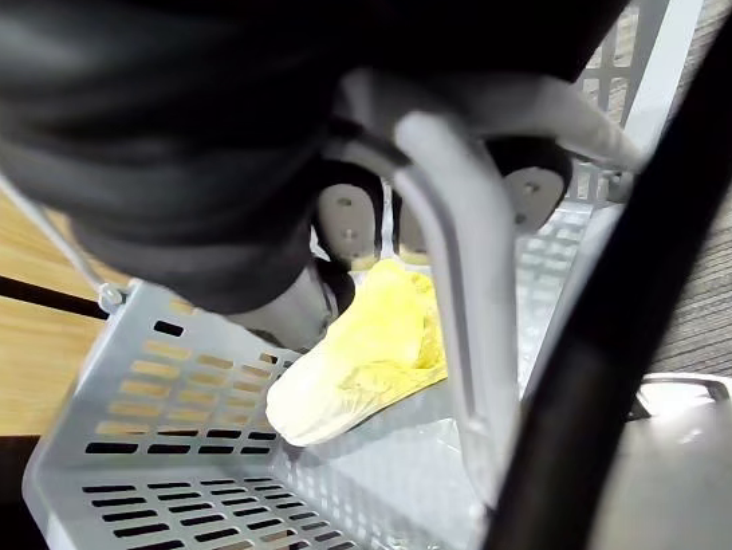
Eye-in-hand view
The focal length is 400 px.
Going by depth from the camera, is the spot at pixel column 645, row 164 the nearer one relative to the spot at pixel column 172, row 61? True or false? false
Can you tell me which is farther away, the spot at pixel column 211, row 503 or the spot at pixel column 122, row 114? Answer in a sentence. As for the spot at pixel column 211, row 503 and the spot at pixel column 122, row 114, the farther away is the spot at pixel column 211, row 503.
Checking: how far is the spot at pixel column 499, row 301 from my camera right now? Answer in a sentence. The estimated depth of the spot at pixel column 499, row 301 from the camera is 70 mm.
